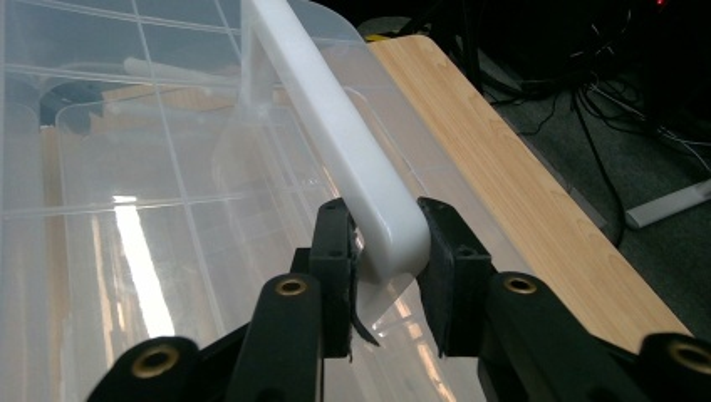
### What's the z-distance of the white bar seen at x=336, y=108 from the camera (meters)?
0.122m

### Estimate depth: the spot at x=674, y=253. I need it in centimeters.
119.4cm

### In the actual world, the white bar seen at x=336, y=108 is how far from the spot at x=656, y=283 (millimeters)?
1412mm

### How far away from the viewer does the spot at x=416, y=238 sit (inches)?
3.6in

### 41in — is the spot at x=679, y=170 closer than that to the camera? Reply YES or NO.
NO

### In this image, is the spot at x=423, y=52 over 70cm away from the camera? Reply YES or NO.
NO

